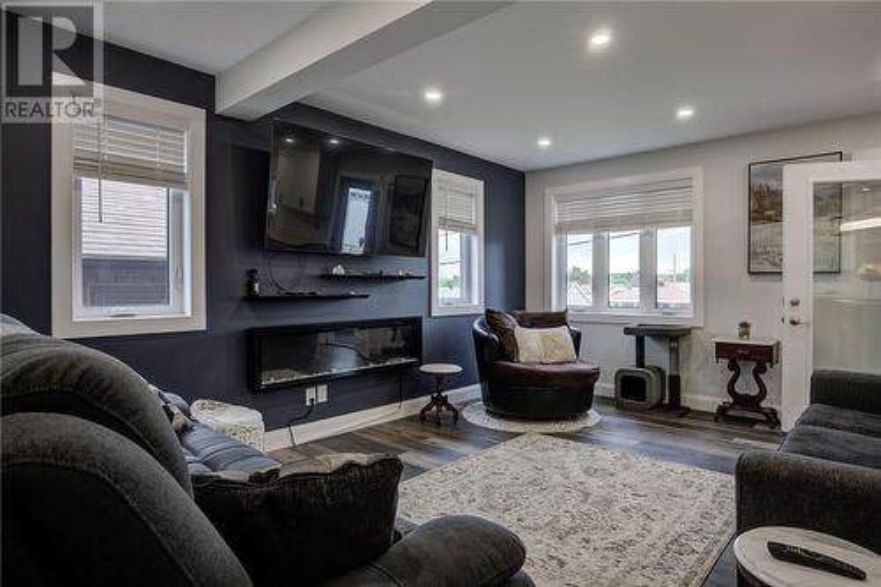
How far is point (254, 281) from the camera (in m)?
3.516
